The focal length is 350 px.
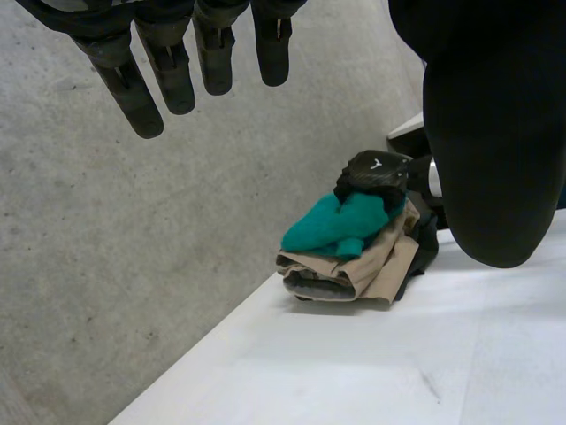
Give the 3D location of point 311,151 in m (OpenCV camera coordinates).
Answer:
(0.096, -0.220, 1.201)

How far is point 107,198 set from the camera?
66.2cm

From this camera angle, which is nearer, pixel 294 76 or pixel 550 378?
pixel 550 378

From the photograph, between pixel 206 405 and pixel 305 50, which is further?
pixel 305 50

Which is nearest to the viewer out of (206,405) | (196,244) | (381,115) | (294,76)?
(206,405)

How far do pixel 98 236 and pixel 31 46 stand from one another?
0.36 meters

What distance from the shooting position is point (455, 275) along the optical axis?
0.54 meters

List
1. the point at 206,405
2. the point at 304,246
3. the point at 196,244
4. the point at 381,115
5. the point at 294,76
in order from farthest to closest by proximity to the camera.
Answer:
the point at 381,115, the point at 294,76, the point at 196,244, the point at 304,246, the point at 206,405

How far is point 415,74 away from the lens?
88.87 inches

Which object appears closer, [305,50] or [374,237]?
[374,237]

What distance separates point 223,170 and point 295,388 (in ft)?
1.91

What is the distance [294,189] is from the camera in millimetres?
1085

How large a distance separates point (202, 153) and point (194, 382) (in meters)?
0.51

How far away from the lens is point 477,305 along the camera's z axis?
0.45 meters

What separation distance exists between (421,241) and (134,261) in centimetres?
54.2

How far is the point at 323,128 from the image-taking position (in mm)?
1283

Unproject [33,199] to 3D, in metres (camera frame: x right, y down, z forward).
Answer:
(-0.417, -0.026, 0.572)

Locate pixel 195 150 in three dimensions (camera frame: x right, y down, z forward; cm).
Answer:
(-21.3, -15.8, 83.9)

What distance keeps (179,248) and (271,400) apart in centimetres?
40.8

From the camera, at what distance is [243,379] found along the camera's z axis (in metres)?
0.52

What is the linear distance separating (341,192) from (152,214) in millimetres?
398

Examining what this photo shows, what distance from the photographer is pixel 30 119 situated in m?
0.59

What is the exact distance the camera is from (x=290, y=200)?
106.3 cm
